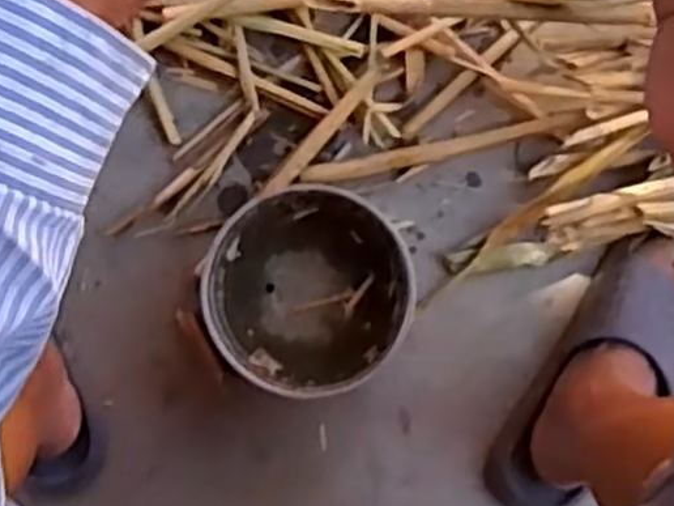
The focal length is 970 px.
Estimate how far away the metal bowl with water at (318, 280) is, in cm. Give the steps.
Edges: (195, 292), (415, 292)
Actual size: about 17.5 cm
Apparent size = 415 - 195 = 220 px
Distance = focal length * actual size / apparent size = 970 * 17.5 / 220 = 77.2 cm
